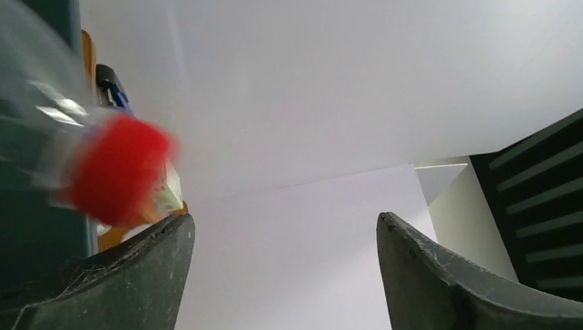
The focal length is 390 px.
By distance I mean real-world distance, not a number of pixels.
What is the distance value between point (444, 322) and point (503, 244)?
6.285 ft

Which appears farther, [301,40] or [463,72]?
[463,72]

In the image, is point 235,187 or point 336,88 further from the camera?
point 235,187

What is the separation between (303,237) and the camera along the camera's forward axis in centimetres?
100.0

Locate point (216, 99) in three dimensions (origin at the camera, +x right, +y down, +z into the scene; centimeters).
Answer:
(-10.4, -9.2, 54.9)

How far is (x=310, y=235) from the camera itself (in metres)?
1.004

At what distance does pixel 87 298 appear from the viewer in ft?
0.252

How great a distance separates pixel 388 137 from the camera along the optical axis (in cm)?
85.5

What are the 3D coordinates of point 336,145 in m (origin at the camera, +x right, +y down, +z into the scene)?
(0.096, -0.042, 0.826)

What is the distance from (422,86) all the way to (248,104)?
0.969 feet

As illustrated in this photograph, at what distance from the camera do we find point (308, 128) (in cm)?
71.1

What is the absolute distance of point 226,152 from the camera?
28.89 inches

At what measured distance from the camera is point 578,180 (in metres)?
1.470

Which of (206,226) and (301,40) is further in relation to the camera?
(206,226)

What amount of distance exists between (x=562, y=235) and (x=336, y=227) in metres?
1.188

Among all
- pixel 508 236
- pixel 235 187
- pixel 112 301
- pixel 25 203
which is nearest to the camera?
pixel 112 301

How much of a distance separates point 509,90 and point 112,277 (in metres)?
0.826

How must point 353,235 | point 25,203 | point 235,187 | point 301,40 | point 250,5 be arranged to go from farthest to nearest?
point 353,235 → point 235,187 → point 301,40 → point 250,5 → point 25,203

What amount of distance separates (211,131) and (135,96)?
0.515 feet

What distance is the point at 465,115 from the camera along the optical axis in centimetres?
82.6

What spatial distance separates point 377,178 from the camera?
1075 millimetres

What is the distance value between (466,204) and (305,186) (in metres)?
1.039

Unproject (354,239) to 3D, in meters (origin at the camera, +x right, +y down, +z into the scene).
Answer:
(0.163, 0.191, 1.008)
